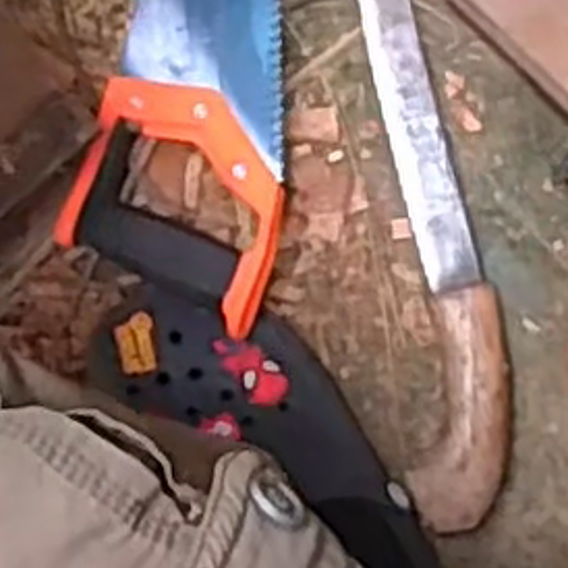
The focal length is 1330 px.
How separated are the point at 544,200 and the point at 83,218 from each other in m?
0.264

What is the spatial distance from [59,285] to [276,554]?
1.319 ft

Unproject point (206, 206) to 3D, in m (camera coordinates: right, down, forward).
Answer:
(-0.045, -0.045, 0.770)

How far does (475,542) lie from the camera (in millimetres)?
758

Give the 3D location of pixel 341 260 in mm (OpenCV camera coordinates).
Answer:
(33, -14, 769)

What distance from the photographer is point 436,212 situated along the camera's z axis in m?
0.761

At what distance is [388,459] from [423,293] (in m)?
0.095

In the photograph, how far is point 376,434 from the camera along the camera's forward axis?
761mm

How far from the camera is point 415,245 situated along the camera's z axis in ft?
2.508

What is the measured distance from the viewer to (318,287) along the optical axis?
0.769 meters

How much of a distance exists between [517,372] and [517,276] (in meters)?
0.054

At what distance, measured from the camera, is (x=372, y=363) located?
0.766m

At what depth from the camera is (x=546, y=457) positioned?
76.3 centimetres

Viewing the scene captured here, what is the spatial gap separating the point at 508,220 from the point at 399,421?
0.431 ft

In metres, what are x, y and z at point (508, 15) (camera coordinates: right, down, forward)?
(0.127, -0.151, 0.737)

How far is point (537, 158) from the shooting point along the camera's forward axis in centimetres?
77.1

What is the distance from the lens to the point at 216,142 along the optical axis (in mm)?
727
